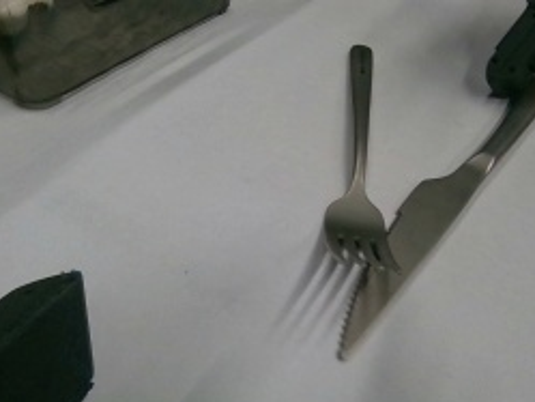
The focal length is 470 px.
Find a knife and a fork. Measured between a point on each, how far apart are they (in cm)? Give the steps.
Knife: pixel (437, 198), depth: about 19.4 cm
Fork: pixel (355, 224), depth: about 17.6 cm
Gap in the image plane: about 3.9 cm
Depth gap = 19.4 - 17.6 = 1.8 cm
Total distance = sqrt(gap in the image plane^2 + depth gap^2) = sqrt(3.9^2 + 1.8^2) = 4.3 cm
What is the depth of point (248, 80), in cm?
23.4
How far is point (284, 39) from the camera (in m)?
0.268
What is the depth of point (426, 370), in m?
0.145
